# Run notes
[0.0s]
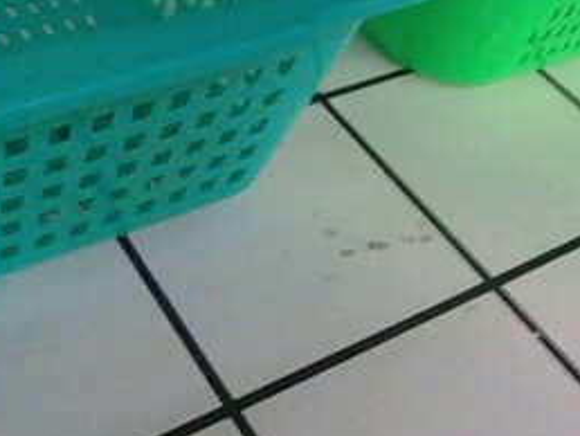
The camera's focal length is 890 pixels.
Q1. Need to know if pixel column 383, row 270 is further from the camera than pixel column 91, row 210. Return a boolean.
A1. True

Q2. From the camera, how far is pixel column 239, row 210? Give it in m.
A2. 0.297 m.

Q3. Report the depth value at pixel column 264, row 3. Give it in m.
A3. 0.195 m.

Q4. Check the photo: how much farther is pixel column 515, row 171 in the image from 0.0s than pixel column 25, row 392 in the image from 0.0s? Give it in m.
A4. 0.095 m.

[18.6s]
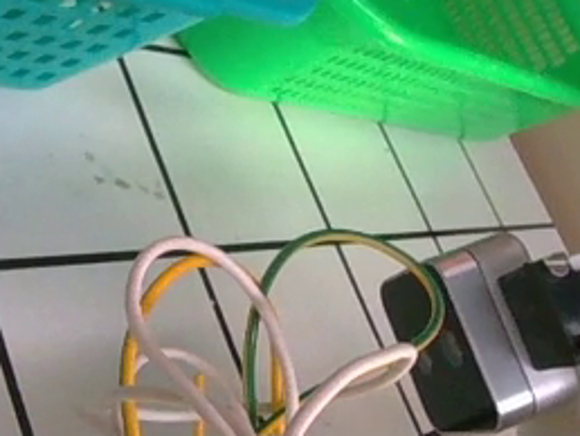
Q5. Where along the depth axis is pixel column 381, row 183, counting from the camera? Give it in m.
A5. 0.494 m.

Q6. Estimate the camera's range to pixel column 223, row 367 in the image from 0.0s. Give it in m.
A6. 0.255 m.

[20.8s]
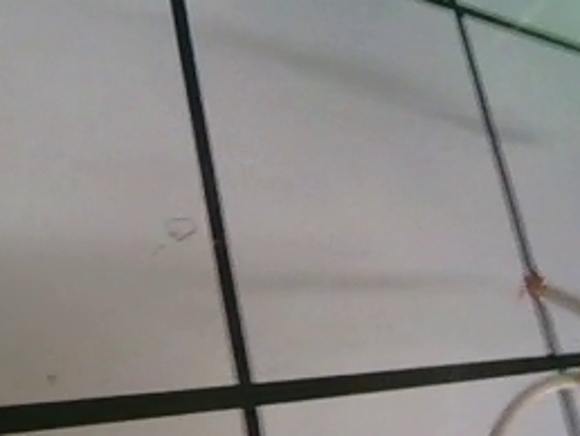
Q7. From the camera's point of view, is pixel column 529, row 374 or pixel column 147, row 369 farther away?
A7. Pixel column 529, row 374.

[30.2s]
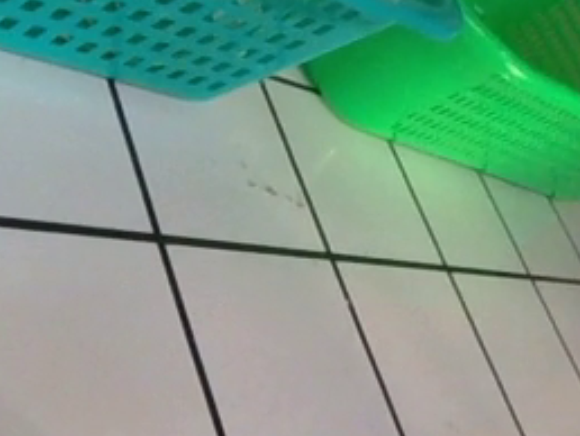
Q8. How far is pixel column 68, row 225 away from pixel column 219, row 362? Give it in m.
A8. 0.068 m.

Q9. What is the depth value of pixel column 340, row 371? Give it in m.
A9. 0.349 m.

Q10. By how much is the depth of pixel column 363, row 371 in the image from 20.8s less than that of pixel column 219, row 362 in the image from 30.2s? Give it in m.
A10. 0.125 m.

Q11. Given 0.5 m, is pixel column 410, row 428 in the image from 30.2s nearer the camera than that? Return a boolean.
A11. True

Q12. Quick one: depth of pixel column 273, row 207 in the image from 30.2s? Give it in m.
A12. 0.374 m.

